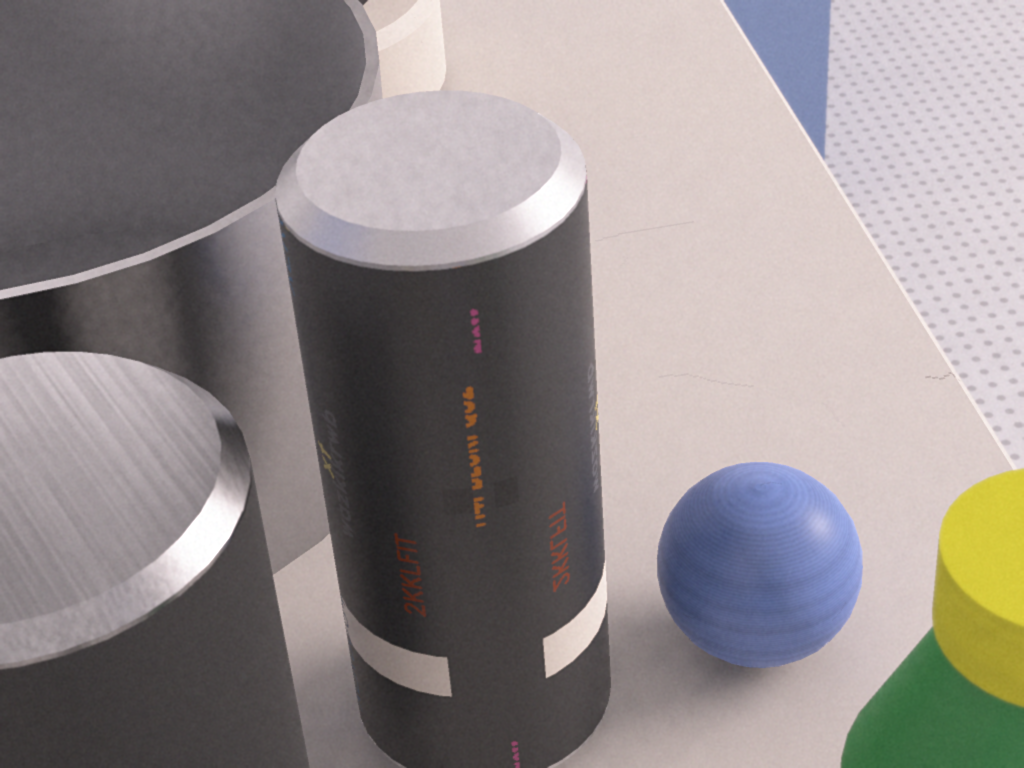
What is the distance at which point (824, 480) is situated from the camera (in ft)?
1.51

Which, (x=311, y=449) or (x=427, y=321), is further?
(x=311, y=449)

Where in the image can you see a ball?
(759, 564)

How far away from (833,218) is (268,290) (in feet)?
0.66

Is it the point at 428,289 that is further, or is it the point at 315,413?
the point at 315,413

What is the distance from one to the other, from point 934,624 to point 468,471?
11.4 cm

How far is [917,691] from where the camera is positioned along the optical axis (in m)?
0.25

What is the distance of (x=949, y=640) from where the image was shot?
238mm

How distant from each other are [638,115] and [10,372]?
0.31 metres

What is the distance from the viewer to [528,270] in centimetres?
31.9

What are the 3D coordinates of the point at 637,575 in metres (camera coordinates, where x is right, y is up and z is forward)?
(0.028, -0.043, 0.439)

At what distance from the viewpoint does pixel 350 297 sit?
0.32m

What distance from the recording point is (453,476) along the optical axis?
1.111ft

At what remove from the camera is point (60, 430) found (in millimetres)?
316

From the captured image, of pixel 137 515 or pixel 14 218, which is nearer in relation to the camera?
pixel 137 515

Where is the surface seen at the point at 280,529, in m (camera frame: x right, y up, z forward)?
(-0.052, -0.033, 0.442)

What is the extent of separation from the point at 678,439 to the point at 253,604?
18.4 centimetres

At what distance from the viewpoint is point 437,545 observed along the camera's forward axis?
349 mm
